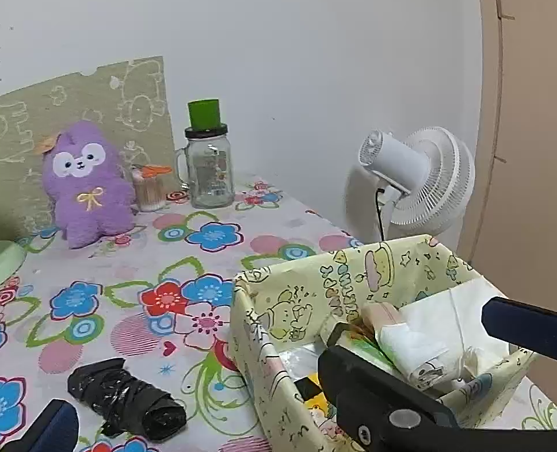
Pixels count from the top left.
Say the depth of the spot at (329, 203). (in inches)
36.8 inches
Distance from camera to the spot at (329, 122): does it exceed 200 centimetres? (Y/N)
N
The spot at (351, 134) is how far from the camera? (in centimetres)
89.0 centimetres
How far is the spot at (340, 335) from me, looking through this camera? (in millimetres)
248 millimetres
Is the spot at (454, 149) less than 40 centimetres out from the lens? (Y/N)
N
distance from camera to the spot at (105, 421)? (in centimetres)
22.9 centimetres
